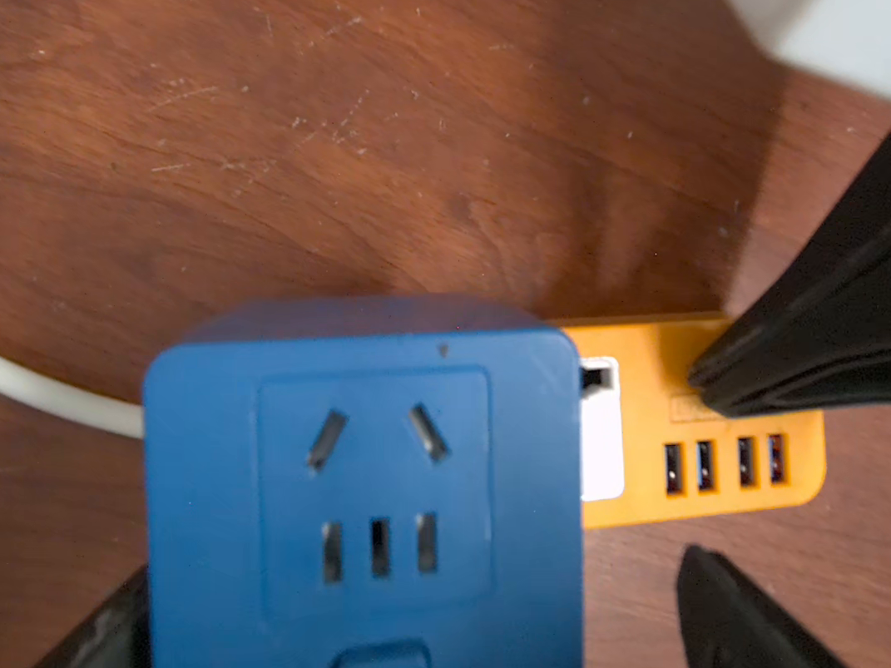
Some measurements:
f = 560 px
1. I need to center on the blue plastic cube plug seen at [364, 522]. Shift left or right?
left
